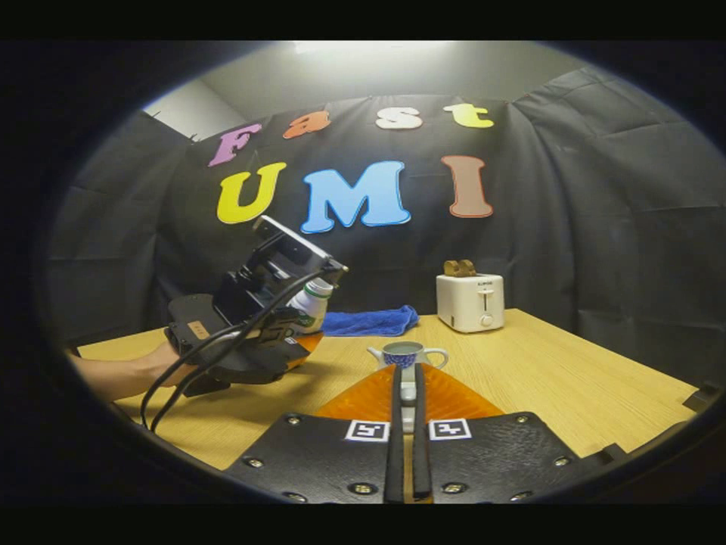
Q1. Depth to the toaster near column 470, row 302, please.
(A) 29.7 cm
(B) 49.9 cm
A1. (B) 49.9 cm

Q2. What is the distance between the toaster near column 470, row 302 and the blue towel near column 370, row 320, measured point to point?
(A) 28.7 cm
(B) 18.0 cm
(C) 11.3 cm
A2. (A) 28.7 cm

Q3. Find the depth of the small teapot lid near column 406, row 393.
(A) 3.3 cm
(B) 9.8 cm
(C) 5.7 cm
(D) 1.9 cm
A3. (B) 9.8 cm

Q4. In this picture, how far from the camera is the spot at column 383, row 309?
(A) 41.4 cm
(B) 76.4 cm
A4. (B) 76.4 cm

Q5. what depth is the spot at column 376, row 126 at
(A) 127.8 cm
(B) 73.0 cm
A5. (B) 73.0 cm

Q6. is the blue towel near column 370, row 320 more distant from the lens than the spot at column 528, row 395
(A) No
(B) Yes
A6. (B) Yes

